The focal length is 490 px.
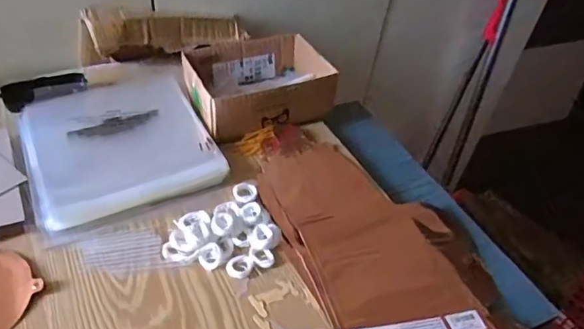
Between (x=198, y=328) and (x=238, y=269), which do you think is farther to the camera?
(x=238, y=269)

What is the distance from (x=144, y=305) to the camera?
47.3 cm

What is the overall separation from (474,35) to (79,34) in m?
0.862

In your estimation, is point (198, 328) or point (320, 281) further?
point (320, 281)

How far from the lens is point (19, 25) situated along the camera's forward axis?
26.79 inches

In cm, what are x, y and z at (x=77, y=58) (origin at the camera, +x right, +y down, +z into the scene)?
(-33.3, -16.4, 74.4)

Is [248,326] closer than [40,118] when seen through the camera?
Yes

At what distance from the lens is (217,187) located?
1.936ft

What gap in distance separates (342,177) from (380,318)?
0.188 metres

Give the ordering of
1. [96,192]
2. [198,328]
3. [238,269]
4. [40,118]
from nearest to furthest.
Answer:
1. [198,328]
2. [238,269]
3. [96,192]
4. [40,118]

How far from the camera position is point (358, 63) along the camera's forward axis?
3.651 feet

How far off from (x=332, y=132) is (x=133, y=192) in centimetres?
28.7

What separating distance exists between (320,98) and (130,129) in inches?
10.09

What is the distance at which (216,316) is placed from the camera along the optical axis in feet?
1.550

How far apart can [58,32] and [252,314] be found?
0.520 m

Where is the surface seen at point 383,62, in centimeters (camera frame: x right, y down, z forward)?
(20.4, -22.9, 113.9)

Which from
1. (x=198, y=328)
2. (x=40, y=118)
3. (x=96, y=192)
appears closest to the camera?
(x=198, y=328)

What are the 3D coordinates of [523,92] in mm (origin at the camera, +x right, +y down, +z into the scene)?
(832, -258, 1854)

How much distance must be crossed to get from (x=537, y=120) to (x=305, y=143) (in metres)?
1.509

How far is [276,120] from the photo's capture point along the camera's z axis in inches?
27.17

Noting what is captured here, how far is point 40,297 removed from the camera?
46.4 centimetres

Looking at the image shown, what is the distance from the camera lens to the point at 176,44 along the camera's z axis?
29.70 inches

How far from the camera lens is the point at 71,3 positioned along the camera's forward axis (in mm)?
711
